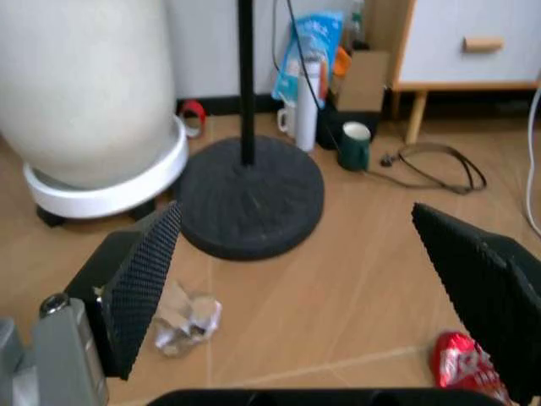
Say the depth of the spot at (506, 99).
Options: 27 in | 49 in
49 in

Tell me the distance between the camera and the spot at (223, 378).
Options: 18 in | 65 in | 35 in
18 in

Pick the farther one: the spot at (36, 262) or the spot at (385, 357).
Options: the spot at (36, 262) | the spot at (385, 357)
the spot at (36, 262)

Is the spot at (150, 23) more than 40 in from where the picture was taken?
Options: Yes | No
No

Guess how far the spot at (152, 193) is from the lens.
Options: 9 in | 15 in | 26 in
26 in

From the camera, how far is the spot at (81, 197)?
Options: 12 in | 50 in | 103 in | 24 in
24 in

